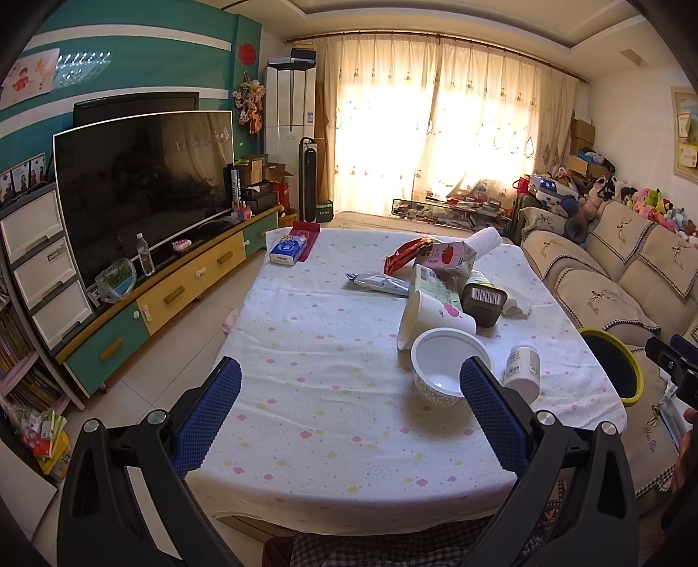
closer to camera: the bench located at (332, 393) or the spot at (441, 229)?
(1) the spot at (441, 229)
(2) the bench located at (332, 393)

(2) the bench located at (332, 393)

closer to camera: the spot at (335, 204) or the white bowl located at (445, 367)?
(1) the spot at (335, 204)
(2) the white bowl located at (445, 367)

(2) the white bowl located at (445, 367)

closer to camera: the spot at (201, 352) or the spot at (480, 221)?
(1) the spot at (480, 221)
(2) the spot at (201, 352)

(2) the spot at (201, 352)

